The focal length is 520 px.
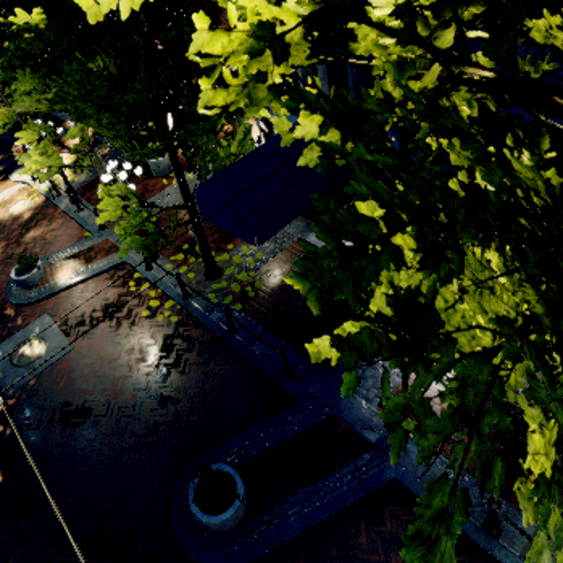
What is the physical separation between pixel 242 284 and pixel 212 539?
254 inches

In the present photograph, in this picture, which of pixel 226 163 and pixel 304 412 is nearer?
pixel 304 412

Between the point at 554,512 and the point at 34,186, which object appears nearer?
the point at 554,512

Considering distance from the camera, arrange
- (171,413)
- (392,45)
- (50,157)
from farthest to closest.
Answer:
(50,157) > (171,413) > (392,45)

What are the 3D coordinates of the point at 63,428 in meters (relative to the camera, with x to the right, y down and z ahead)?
(-5.22, 3.40, 12.21)

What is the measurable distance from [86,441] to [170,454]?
83.1 inches

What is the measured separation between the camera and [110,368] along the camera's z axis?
13284 mm

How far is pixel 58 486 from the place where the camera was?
36.8 feet

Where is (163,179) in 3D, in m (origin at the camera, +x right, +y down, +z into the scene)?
(-4.68, -4.04, 19.43)

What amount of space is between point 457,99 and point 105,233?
14380mm

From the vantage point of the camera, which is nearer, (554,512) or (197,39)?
(197,39)

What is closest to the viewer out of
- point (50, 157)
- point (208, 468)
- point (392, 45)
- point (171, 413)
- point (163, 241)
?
point (392, 45)

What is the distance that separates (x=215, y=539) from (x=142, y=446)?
2657mm

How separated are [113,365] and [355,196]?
40.5ft

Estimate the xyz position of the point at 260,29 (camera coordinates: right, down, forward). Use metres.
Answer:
(-0.12, -1.43, 2.76)

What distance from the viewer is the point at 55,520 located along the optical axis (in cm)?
1070

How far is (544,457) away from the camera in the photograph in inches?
161

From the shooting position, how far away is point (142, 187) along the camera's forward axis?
1934cm

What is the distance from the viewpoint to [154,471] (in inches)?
440

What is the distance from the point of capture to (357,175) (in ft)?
7.48

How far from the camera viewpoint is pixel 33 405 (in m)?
12.8

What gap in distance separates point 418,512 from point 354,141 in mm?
1520

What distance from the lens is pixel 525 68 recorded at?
5479 millimetres
